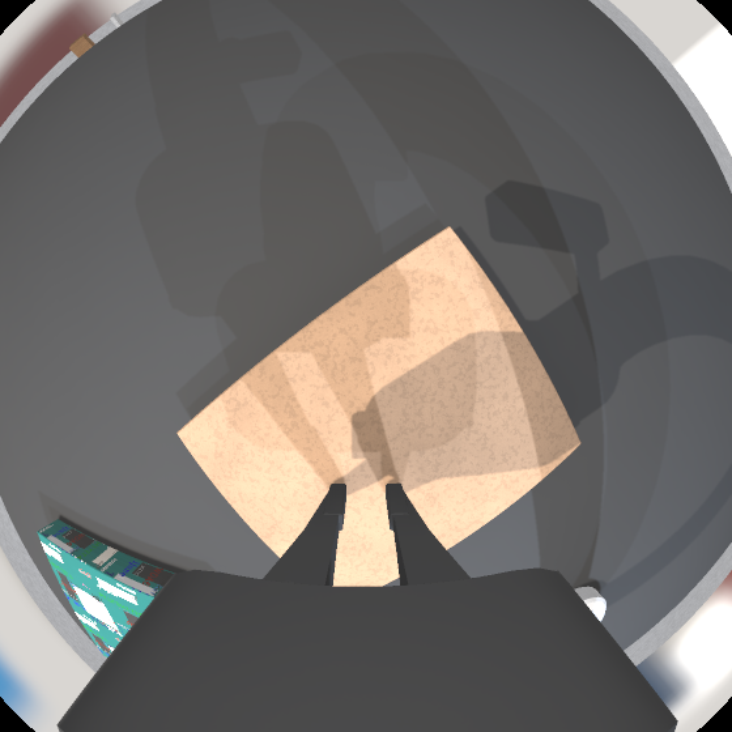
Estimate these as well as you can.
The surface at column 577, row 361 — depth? About 16.1cm.
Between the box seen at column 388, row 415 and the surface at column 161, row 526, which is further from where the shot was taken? The surface at column 161, row 526.
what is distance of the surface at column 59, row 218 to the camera About 15.1cm.
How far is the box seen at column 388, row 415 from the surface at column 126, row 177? About 25.5cm.
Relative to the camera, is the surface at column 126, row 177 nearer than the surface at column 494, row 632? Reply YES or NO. NO.
